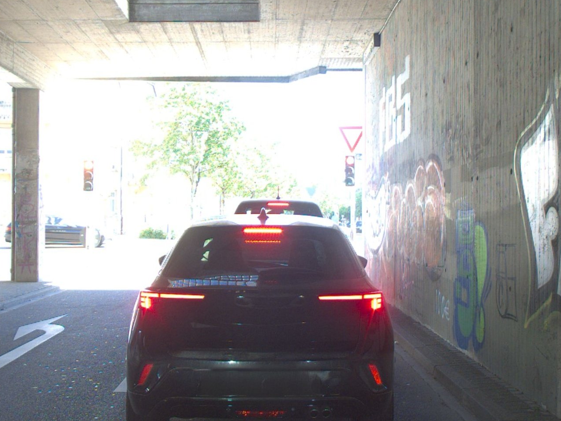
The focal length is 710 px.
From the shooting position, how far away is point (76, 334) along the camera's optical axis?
365 inches

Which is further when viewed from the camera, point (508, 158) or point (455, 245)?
point (455, 245)

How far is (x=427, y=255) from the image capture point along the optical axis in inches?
381

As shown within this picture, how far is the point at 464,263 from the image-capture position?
25.8 ft

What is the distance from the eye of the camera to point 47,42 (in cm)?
1397

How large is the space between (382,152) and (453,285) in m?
5.50

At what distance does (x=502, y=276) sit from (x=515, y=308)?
0.50 m

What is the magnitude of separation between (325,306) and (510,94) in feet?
10.5

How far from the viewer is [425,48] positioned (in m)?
9.86

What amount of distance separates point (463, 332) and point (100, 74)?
38.9 ft

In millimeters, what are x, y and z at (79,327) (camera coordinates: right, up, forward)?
(-2798, -1551, 9913)

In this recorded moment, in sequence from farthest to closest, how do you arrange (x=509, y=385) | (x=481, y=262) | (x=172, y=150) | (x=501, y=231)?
(x=172, y=150)
(x=481, y=262)
(x=501, y=231)
(x=509, y=385)

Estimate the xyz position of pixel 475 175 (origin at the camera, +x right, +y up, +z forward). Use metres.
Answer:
(2.05, 0.35, 7.41)

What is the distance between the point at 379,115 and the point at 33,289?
7.56 m

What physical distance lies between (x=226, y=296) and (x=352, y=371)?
0.89m

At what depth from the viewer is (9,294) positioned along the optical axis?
13.1 metres

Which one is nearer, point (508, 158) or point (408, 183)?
point (508, 158)

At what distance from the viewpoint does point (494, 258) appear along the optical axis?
684 centimetres

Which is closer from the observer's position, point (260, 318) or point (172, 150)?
point (260, 318)

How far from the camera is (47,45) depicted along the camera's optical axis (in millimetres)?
14182

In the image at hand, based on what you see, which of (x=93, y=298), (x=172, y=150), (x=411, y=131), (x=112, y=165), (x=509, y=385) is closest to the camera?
(x=509, y=385)

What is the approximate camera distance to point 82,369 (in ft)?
23.5

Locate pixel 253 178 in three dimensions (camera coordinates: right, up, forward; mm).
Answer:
(-2657, 2980, 68849)
